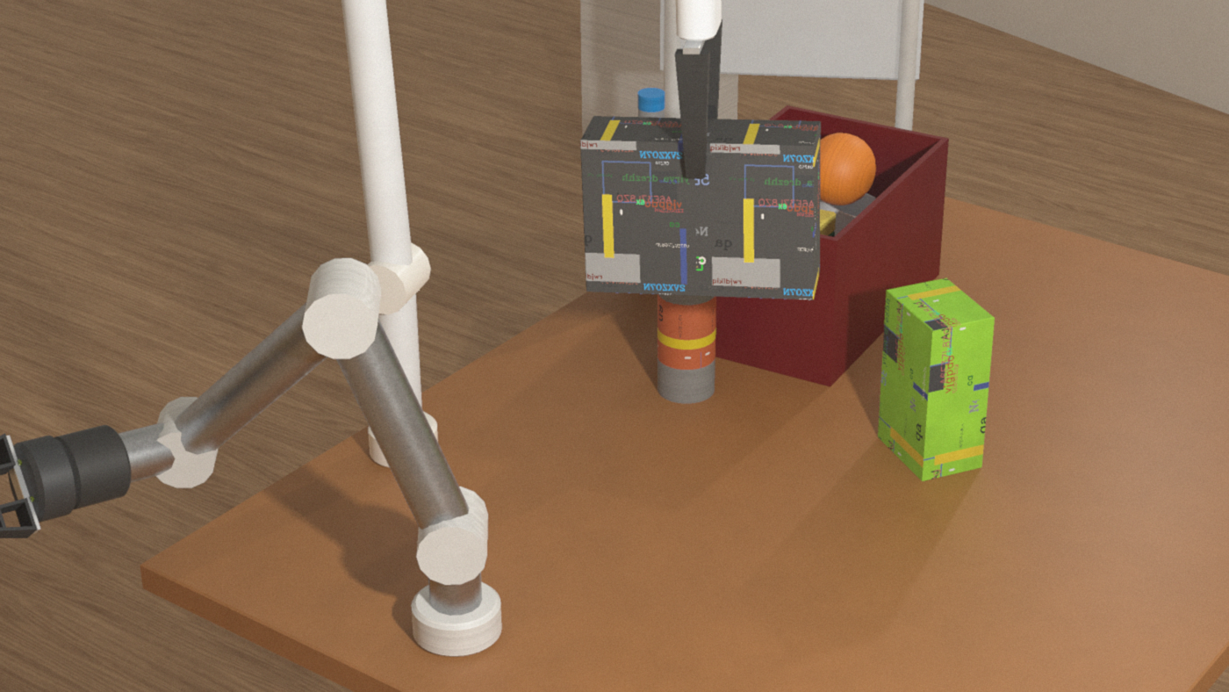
Is the surface at column 309, row 219 at a shallower depth than the surface at column 901, row 353?
Answer:
no
Can you tell how far the surface at column 533, row 457 is from the camera in feet? Digits only.
Answer:
7
Depth estimate for the box at column 707, row 219, please. (Unit: feet) Digits only.
Answer:
6
Which of these is closer to the viewer: the surface at column 413, row 603 or the surface at column 981, row 284?
Answer:
surface at column 413, row 603
Estimate the distance from the camera to the surface at column 402, row 412. (Unit: feet) Digits only.
Answer:
6
How far is the surface at column 981, row 284 from the surface at column 402, row 412 in feet? Digits only.
Answer:
3
Please report the distance between the lens and the surface at column 929, row 477. (Unit: feet) Digits only.
Answer:
7
